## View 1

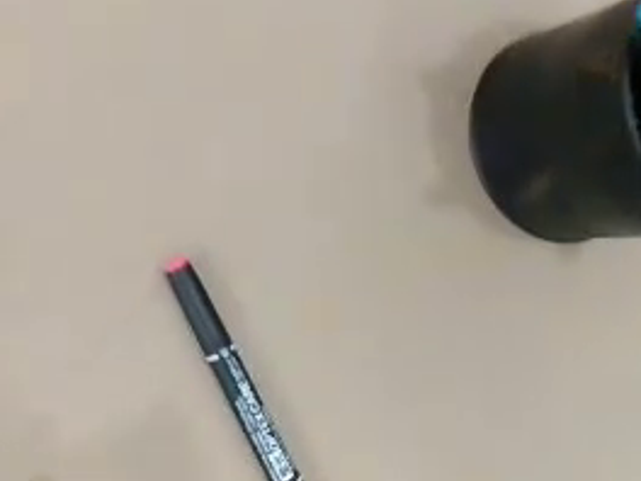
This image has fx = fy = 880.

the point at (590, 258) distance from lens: 334 millimetres
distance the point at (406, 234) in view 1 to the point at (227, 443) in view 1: 96 millimetres
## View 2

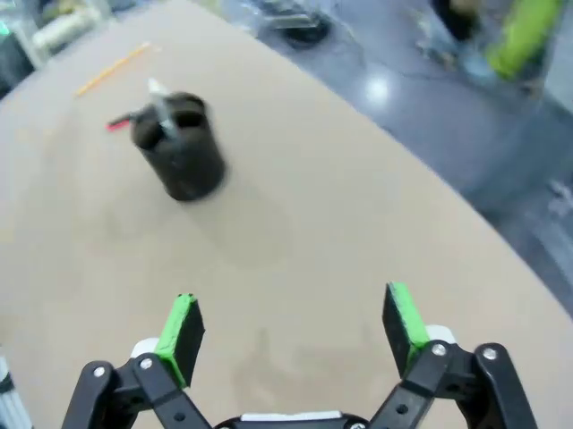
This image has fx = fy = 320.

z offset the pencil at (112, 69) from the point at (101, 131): 73 millimetres
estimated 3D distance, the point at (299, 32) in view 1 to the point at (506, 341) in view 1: 135 millimetres
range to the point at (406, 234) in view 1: 311 millimetres
